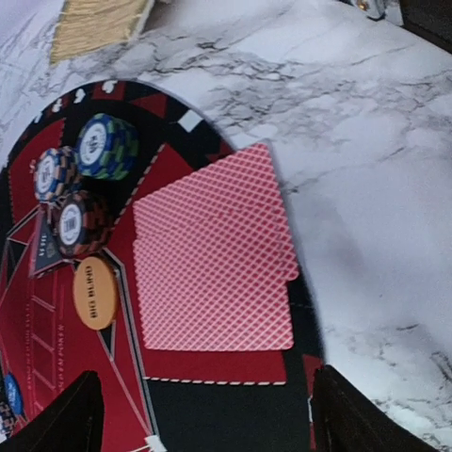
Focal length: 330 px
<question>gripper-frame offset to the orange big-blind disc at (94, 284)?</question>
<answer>left: 7.2cm; down: 3.6cm; forward: 10.2cm</answer>
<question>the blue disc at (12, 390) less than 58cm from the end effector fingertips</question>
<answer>yes</answer>
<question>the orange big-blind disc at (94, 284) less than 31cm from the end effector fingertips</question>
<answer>yes</answer>
